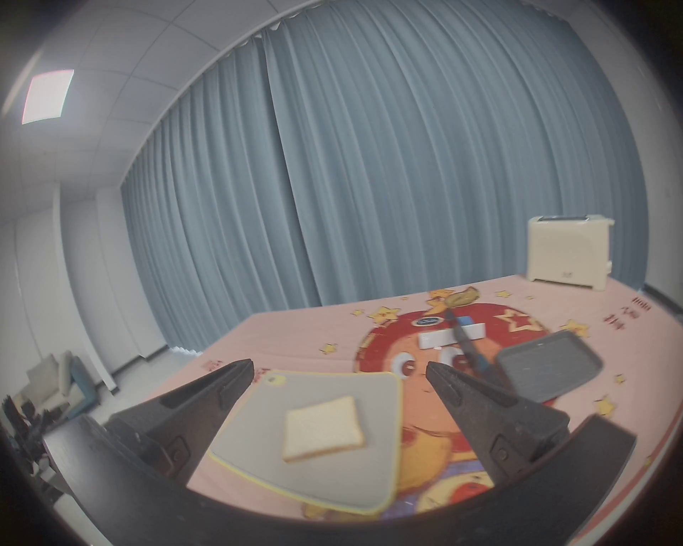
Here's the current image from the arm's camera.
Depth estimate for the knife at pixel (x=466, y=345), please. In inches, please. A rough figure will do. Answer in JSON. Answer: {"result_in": 9}
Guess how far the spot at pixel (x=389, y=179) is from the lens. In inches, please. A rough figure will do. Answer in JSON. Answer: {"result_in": 35}
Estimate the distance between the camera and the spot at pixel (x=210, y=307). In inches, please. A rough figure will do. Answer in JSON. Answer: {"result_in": 60}
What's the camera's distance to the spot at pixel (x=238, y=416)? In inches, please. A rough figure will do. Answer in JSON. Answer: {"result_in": 9}
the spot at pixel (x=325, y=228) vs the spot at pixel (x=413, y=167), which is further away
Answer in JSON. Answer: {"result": "spot at pixel (x=325, y=228)"}
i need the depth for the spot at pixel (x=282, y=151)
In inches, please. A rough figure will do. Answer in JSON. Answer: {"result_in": 38}
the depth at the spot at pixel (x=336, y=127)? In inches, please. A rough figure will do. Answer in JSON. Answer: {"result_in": 34}
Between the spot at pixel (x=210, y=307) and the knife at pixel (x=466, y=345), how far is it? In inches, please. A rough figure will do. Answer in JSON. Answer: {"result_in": 77}
